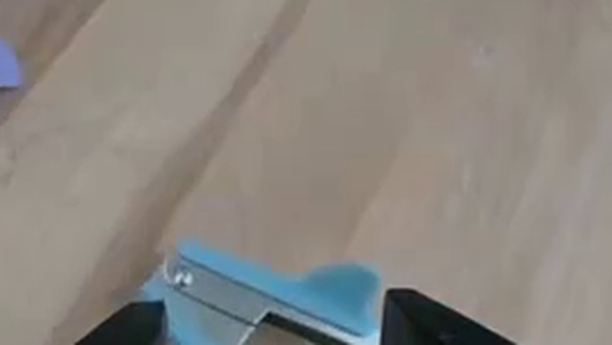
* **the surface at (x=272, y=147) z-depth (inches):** 8
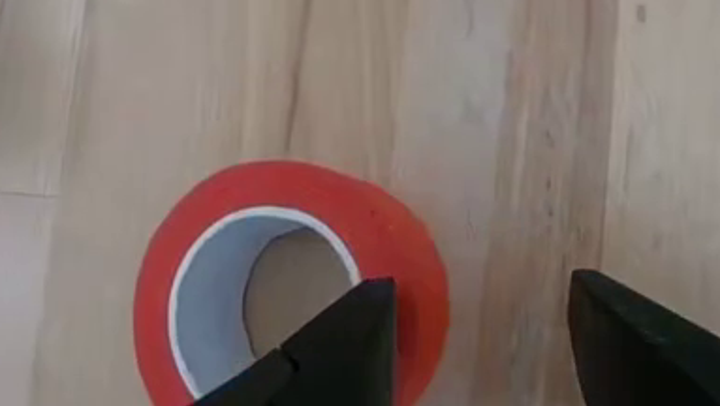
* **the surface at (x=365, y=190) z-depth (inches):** 5
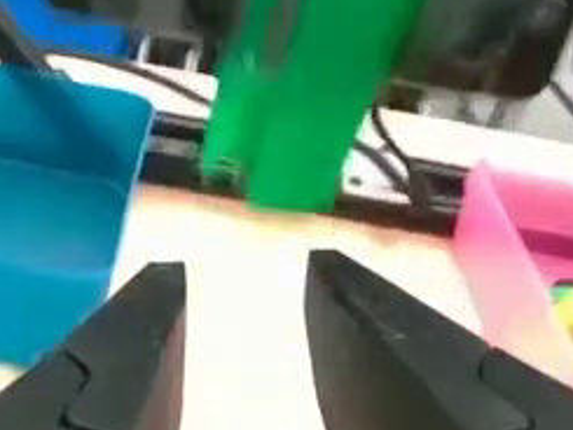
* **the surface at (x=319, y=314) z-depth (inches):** 4
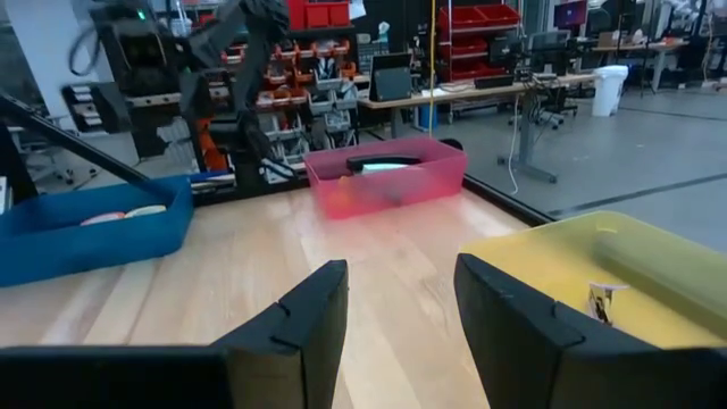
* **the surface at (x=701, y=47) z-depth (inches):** 180
